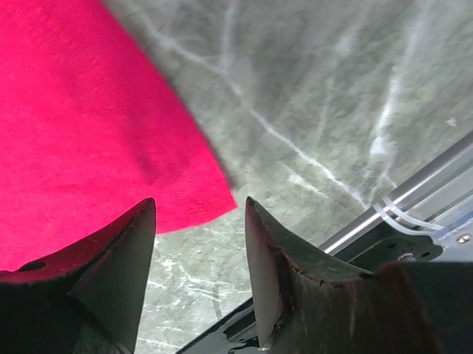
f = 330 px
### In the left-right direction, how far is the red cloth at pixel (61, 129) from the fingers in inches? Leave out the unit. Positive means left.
2.1

